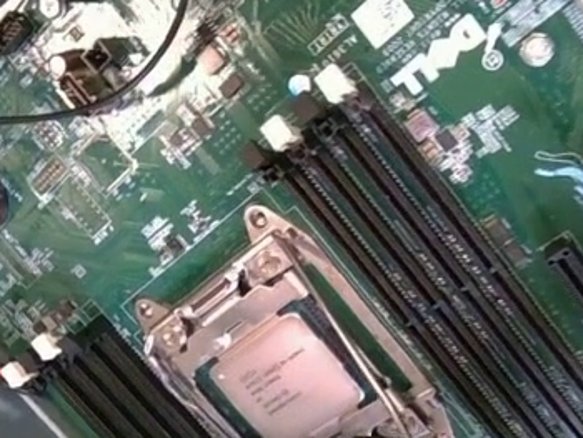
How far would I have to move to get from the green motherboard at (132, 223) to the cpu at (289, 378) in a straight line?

I get 7.4 centimetres.

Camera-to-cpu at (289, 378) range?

21.5 centimetres from the camera.

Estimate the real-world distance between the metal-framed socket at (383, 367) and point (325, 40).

Straight line: 10.3 centimetres.

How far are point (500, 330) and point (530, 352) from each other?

Roughly 1.3 centimetres in a straight line.

